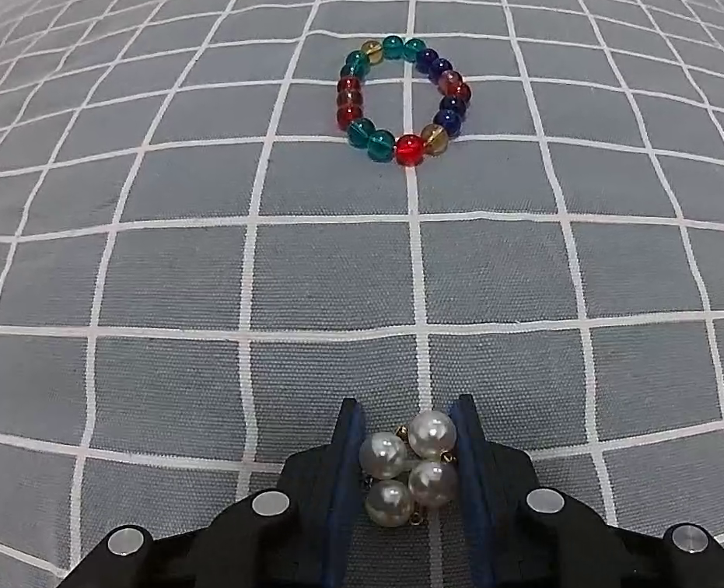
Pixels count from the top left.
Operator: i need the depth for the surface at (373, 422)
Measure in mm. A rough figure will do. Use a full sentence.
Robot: From where the picture was taken, the surface at (373, 422) is about 118 millimetres away.
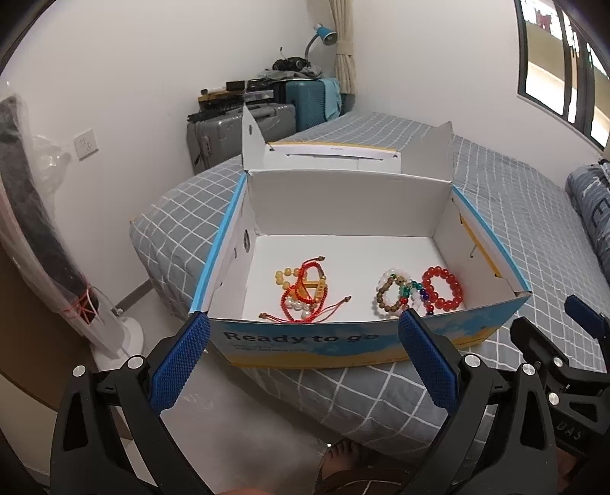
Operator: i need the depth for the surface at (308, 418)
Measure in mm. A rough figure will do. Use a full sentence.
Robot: From where the picture was taken, the surface at (308, 418) is about 625 millimetres away.
